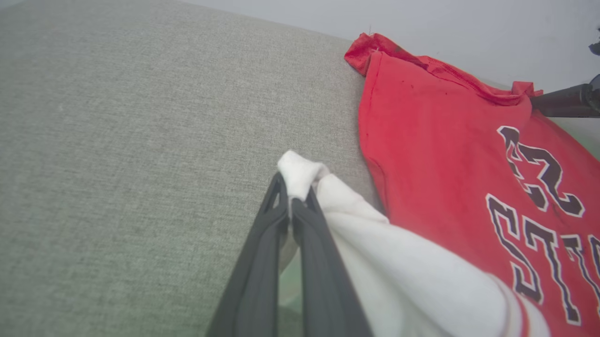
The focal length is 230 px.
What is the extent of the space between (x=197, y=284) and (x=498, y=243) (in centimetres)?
18.3

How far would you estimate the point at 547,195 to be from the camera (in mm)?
186

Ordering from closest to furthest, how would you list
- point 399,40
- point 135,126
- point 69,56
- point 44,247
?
point 44,247 → point 135,126 → point 69,56 → point 399,40

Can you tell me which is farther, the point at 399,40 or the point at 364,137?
the point at 399,40

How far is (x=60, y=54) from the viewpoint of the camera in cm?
17.6

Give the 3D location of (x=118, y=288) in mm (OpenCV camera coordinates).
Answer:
(-79, 56, 96)

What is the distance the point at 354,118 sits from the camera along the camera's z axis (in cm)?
19.5

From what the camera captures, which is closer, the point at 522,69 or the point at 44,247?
the point at 44,247

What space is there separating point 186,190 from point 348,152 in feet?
0.361

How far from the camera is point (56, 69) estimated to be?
0.538ft

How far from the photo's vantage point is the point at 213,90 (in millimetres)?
181

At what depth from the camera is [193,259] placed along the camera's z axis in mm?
108

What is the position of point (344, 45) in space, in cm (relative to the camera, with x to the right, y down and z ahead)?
(6.2, -15.3, 30.0)

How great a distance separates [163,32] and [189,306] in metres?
0.250

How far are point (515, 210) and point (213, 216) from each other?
0.210 meters

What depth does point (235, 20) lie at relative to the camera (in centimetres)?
28.2

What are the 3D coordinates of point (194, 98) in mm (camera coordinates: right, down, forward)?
(-77, -47, 171)

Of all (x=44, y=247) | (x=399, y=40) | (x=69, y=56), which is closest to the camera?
(x=44, y=247)

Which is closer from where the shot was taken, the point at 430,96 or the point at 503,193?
the point at 503,193

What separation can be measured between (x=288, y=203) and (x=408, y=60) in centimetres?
25.6

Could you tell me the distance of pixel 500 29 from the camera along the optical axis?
1.503 ft

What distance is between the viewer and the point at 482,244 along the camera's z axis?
0.460ft

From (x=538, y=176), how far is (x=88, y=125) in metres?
0.363
